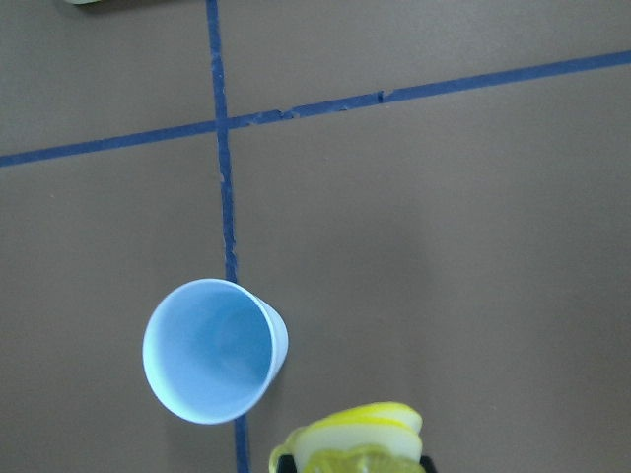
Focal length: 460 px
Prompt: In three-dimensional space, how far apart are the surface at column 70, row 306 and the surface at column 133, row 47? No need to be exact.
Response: Just about 9 inches.

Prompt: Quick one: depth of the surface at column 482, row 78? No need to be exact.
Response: Its depth is about 13 inches.

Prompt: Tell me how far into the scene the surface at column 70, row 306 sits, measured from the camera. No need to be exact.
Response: Roughly 14 inches from the viewpoint.

